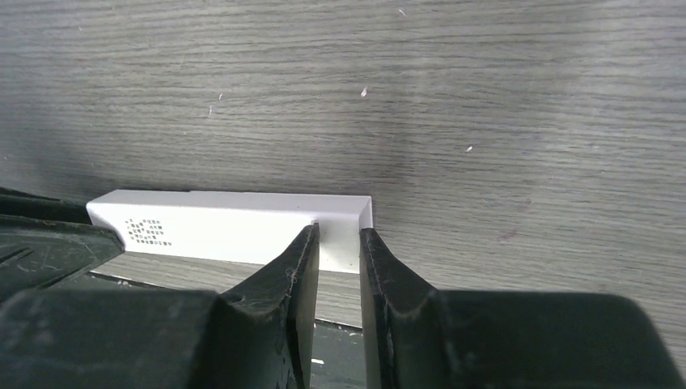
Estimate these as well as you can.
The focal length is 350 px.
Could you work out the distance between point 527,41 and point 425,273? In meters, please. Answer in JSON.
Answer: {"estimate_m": 0.110}
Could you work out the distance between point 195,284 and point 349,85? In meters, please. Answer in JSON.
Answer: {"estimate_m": 0.160}
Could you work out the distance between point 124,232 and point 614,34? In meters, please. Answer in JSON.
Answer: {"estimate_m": 0.234}
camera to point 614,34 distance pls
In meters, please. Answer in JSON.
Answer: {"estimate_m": 0.119}
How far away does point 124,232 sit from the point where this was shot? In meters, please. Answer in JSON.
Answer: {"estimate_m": 0.186}
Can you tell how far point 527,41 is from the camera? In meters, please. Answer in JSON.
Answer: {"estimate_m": 0.127}
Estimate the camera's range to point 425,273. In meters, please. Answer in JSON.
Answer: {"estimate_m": 0.174}
